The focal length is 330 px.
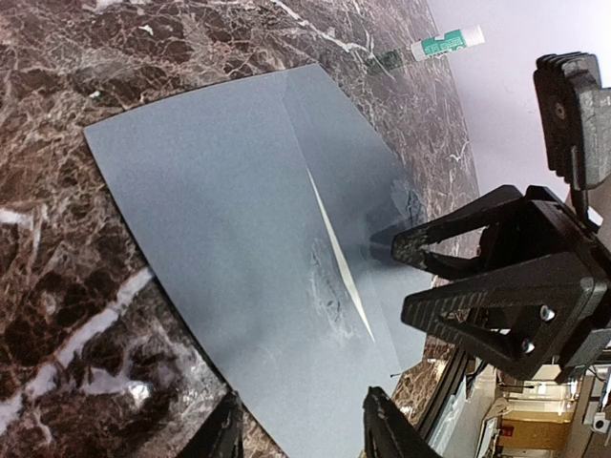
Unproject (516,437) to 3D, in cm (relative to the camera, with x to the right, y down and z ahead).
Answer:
(374.7, 353.2, 393.1)

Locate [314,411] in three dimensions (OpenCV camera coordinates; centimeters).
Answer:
(0.9, 9.0, 14.6)

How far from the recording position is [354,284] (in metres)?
0.179

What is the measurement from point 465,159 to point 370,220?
385 millimetres

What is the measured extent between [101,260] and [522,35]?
745 mm

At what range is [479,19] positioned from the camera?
19.85 inches

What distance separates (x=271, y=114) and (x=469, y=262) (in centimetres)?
14.3

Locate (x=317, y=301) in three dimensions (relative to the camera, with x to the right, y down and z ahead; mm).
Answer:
(10, 34, 154)

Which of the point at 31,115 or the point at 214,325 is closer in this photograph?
the point at 31,115

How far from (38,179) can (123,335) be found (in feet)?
0.172

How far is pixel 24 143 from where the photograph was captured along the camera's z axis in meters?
0.067

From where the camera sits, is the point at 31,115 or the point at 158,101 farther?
the point at 158,101

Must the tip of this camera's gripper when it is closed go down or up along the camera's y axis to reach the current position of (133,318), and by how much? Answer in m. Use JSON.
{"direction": "up", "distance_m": 0.027}

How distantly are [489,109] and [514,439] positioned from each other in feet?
20.033

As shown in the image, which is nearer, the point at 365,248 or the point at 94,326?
the point at 94,326

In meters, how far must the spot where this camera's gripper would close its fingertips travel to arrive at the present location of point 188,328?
0.047

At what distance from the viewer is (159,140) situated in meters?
0.101

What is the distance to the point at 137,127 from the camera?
9.5cm

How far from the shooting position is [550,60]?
9.5cm

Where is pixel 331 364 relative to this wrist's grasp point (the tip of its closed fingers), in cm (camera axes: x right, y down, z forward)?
(1.5, 1.5, 6.7)

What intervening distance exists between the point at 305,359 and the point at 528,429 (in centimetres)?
624.1

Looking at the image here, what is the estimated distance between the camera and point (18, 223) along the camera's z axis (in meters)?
0.066

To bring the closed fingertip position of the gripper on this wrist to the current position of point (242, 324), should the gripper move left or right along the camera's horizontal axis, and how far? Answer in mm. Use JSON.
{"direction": "left", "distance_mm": 24}

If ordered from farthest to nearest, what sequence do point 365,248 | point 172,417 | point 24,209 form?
1. point 365,248
2. point 172,417
3. point 24,209

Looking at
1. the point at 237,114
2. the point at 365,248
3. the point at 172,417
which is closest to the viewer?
the point at 172,417

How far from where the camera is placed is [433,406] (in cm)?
29.6

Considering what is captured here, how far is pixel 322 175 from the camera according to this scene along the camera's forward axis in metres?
0.167
